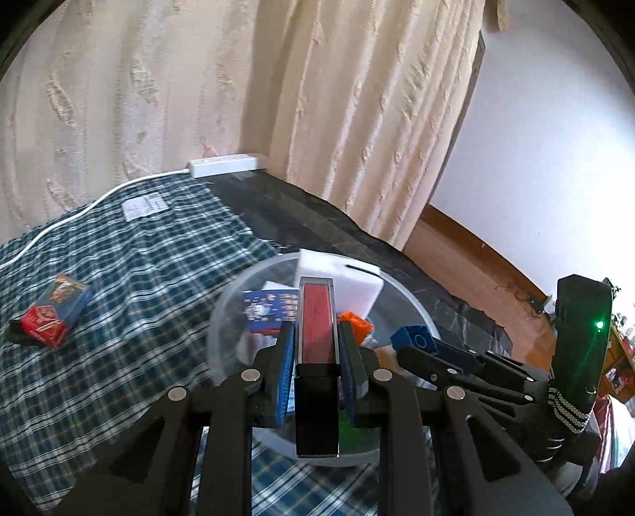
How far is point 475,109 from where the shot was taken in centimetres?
157.2

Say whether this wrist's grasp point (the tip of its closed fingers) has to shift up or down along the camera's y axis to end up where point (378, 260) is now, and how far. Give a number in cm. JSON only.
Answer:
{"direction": "up", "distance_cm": 4.1}

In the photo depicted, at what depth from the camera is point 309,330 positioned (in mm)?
117

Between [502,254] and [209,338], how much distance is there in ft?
9.048

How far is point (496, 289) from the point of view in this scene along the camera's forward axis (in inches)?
71.72

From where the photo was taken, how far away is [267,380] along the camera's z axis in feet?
0.260

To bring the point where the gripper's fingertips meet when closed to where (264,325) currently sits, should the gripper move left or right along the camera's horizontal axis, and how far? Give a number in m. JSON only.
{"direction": "left", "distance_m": 0.036}

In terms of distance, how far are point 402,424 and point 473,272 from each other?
2.384 metres

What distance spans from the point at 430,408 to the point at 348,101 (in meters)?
0.615

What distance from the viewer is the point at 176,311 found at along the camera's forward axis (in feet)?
0.725

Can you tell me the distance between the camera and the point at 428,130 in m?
0.997

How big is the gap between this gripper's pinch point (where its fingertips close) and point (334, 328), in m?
0.017

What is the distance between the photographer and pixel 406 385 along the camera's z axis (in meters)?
0.071

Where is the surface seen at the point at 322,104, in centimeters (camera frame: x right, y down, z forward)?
(2.4, -39.0, 50.1)

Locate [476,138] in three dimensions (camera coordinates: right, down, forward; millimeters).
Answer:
(1577, -1221, 1712)

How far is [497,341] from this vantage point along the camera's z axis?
270 millimetres

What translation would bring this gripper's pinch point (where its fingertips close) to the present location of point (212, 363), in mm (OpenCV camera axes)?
(-76, 40, 34)

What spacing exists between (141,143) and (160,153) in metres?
0.053

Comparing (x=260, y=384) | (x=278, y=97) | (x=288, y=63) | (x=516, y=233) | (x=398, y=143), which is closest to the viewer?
(x=260, y=384)

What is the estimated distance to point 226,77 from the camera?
36.7 centimetres

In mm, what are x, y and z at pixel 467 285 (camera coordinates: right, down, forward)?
(1311, 176, 1755)

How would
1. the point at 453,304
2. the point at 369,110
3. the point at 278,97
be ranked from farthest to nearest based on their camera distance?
the point at 369,110
the point at 278,97
the point at 453,304

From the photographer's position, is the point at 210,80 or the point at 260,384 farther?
the point at 210,80

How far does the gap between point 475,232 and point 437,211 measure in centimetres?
48.8

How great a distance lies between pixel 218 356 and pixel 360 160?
740mm

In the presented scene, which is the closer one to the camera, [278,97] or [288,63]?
[288,63]

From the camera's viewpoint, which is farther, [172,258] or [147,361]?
[172,258]
